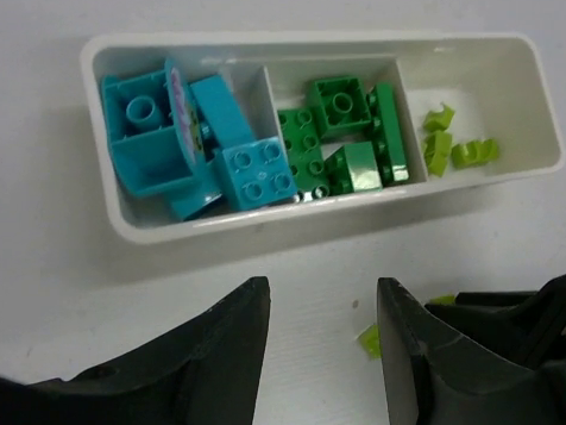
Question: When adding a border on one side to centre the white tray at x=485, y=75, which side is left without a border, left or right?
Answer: Left

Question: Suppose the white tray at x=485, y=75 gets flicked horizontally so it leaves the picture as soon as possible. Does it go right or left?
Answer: Right

